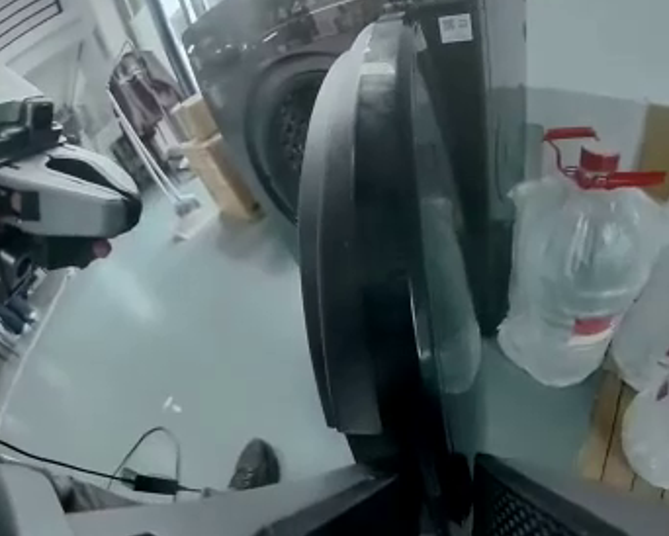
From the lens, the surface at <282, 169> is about 0.688 m away.
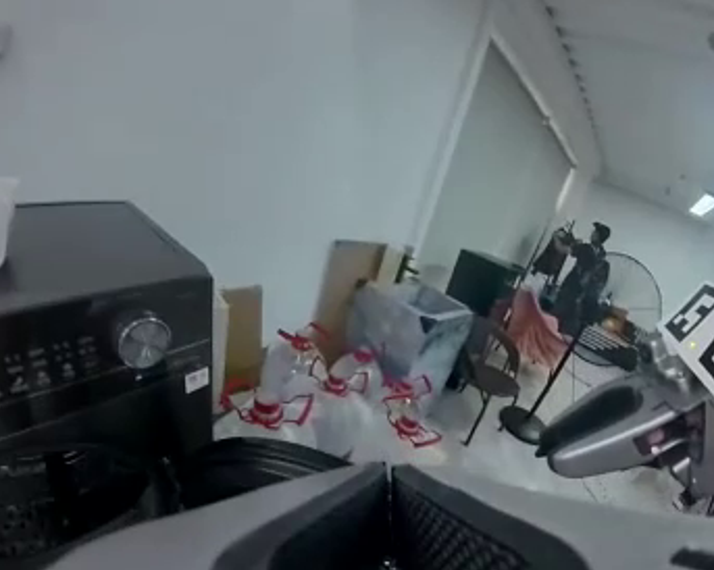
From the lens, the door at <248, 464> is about 0.342 m away.
